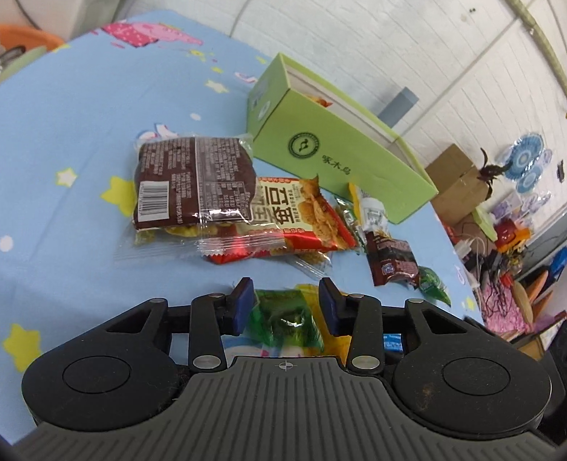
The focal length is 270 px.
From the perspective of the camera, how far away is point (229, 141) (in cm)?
19.9

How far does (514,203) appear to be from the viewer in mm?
1197

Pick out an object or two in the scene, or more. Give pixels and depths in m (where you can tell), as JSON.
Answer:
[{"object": "brown packet", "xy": [193, 182], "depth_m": 0.168}, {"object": "blue tabletop", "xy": [67, 113]}, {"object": "small green packet", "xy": [287, 321], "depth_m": 0.144}, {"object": "open green box", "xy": [342, 164], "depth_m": 0.315}, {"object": "red-orange packet", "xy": [302, 218], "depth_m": 0.210}]

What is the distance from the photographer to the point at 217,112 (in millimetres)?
311

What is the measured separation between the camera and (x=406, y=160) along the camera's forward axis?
435 millimetres

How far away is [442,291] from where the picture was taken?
0.325 meters

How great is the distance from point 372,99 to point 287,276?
0.761 m

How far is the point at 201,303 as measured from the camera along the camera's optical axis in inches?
3.67

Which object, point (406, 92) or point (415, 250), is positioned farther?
point (406, 92)

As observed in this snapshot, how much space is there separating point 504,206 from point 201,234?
1.734 metres

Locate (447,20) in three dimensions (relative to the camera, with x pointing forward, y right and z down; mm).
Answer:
(517, 504, -642)

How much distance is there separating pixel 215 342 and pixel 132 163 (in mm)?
182

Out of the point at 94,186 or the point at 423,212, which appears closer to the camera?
the point at 94,186

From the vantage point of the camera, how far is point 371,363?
0.199 feet

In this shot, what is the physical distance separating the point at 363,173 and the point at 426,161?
81.8 centimetres

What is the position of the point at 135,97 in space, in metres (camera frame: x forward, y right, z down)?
(0.238, -0.164, -0.144)

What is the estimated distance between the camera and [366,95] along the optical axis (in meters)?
0.750

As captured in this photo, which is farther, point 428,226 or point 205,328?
point 428,226
